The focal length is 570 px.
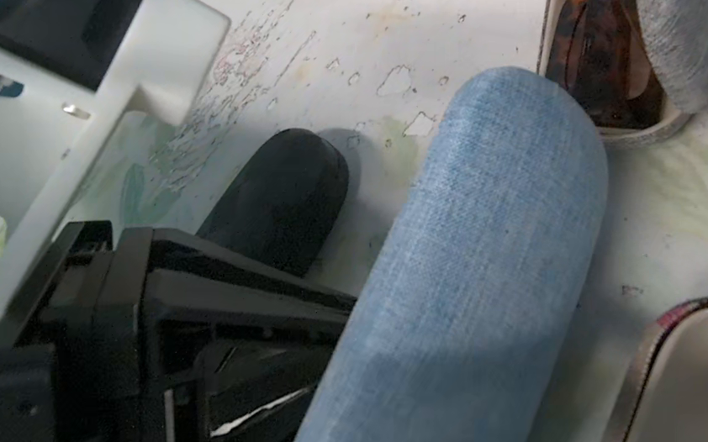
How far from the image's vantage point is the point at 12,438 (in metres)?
0.129

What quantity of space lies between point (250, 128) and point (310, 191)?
4.30 inches

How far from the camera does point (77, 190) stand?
146mm

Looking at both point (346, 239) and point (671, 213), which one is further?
point (346, 239)

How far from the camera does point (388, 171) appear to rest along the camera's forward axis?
0.916 ft

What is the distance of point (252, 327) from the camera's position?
6.68 inches

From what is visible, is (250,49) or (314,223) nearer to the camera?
(314,223)

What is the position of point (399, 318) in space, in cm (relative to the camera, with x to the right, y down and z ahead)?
(1.2, 2.2, 14.2)

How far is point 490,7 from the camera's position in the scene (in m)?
0.276

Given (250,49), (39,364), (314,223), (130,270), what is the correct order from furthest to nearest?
(250,49)
(314,223)
(130,270)
(39,364)

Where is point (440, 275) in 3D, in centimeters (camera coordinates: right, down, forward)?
(2.2, 1.2, 14.3)

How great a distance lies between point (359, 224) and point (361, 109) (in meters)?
0.065

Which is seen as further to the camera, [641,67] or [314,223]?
[314,223]

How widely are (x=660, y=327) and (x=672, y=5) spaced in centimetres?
8.0

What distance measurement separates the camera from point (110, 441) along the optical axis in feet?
0.468

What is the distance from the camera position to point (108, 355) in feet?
0.458

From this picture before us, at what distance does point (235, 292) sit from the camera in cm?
17.3

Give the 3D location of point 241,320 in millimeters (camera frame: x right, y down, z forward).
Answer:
(-29, 25, 164)

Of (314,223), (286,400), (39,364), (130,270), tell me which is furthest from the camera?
(314,223)

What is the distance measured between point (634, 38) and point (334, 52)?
19.1cm

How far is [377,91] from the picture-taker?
305 millimetres

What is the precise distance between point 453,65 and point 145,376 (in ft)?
0.640
